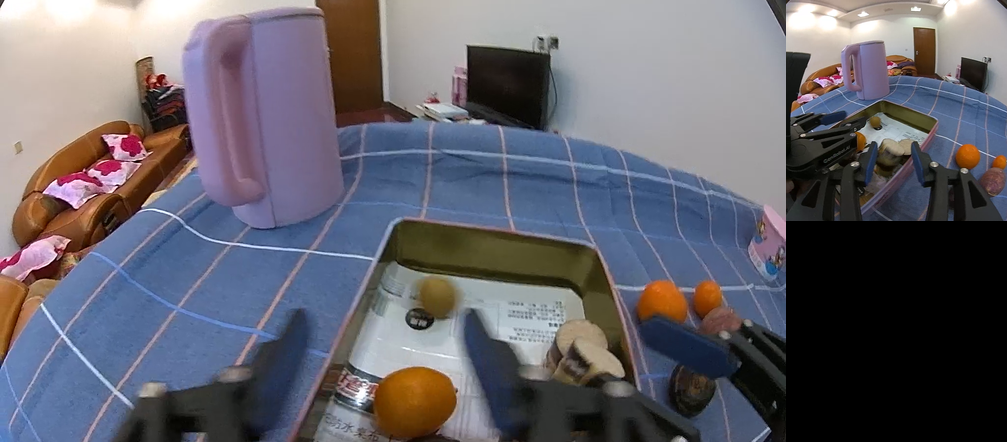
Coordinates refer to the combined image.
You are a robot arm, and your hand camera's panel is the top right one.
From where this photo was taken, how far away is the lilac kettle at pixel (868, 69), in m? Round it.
0.32 meters.

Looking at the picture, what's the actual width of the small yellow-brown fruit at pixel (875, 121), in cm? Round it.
2 centimeters.

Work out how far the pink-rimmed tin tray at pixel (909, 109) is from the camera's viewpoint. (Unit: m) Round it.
0.21 meters.

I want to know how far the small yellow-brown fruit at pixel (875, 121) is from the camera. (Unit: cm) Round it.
22 centimeters.

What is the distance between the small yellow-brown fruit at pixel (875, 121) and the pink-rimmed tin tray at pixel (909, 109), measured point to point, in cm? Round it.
8 centimeters.

